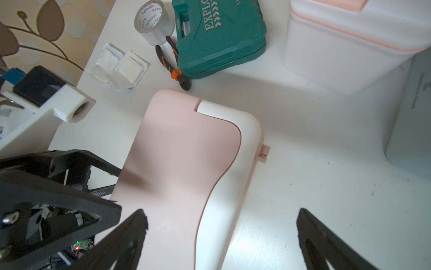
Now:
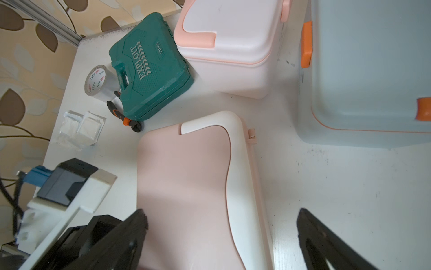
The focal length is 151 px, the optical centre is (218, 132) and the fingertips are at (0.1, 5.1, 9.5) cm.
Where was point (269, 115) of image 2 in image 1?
[351, 119]
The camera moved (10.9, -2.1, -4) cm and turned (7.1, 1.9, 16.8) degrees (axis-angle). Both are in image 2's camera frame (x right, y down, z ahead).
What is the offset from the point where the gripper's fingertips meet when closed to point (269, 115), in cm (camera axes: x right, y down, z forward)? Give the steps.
Same point in image 1: (351, 119)
Lens distortion: small
Corrected for the turn = (351, 119) rotated by (-7.1, -1.9, -16.8) degrees = (334, 102)
Parallax in x = 334 - 269 = 65 px
Pixels from centre = 334 - 218 = 116 px
Depth = (focal length × move right - pixels from centre × move ahead) / parallax = (151 × 10.9 - 116 × (-4)) / 65 = (1645.9 - (-464)) / 65 = 2109.9 / 65 = 32.5 cm
Right of the camera ≈ 10.9 cm
Down from the camera ≈ -3.4 cm
Offset = (right, down, depth) - fingertips = (10.9, -3.4, 32.5) - (0.1, 5.1, 9.5) = (10.8, -8.5, 23.0) cm
Between the fingers? no
